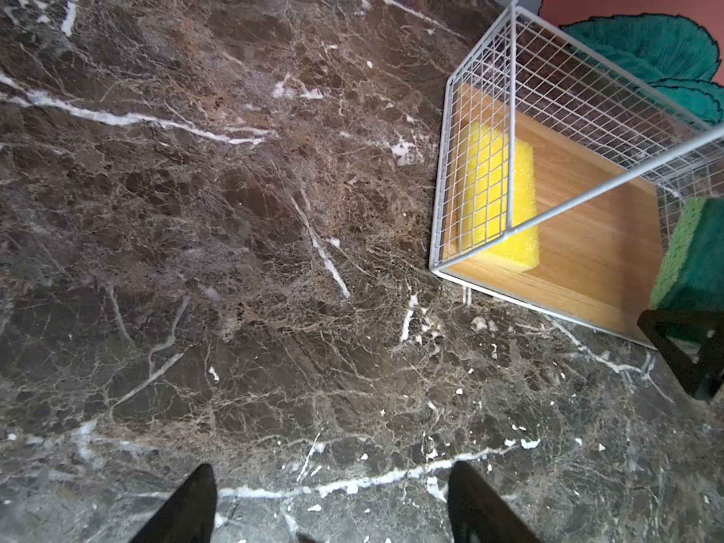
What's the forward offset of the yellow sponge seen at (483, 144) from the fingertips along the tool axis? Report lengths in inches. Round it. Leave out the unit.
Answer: 10
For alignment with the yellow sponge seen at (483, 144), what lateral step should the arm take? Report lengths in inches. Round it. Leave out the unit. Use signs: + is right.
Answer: +5
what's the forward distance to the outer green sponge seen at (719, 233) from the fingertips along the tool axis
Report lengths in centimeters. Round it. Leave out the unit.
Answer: 21
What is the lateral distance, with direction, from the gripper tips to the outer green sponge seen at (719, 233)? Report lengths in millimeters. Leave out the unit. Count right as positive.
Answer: +328
